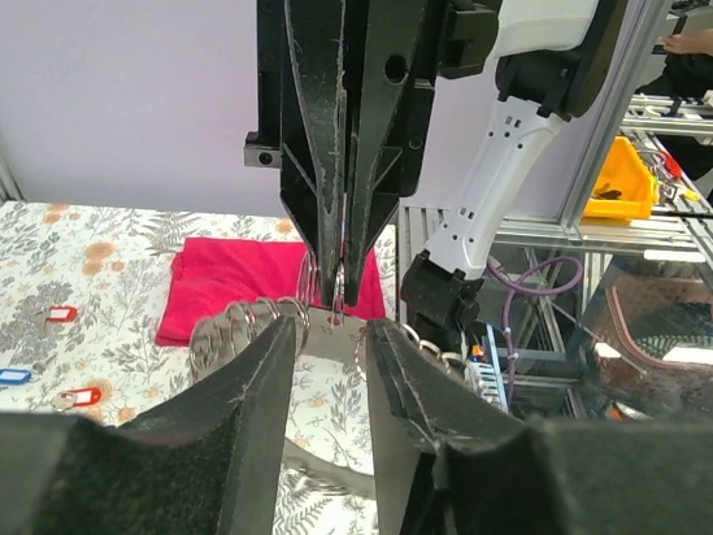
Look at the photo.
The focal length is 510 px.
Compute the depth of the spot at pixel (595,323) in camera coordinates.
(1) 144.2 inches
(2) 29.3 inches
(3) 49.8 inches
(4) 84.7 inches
2
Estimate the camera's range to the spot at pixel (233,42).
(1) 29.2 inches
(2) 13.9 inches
1
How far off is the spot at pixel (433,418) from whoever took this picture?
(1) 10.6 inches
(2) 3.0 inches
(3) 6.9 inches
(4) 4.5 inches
2
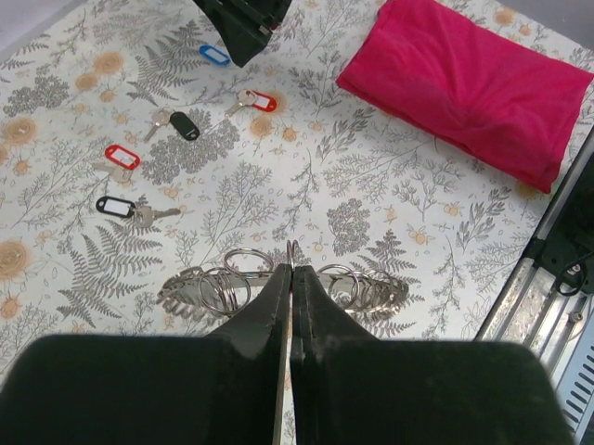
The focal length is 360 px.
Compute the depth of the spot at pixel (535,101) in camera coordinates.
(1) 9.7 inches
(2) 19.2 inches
2
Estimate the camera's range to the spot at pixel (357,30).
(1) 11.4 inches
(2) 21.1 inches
2
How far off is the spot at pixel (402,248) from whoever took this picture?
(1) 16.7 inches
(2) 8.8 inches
1
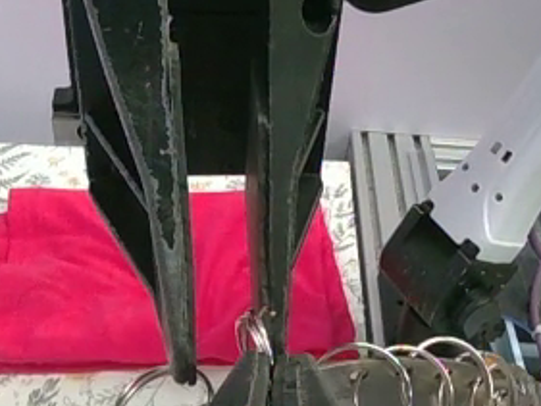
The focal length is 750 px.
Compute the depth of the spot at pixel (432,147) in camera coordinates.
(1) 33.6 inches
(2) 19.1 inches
1
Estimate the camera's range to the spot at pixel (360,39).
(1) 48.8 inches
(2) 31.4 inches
2
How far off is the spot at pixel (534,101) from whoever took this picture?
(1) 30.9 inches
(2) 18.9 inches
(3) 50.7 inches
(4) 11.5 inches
2
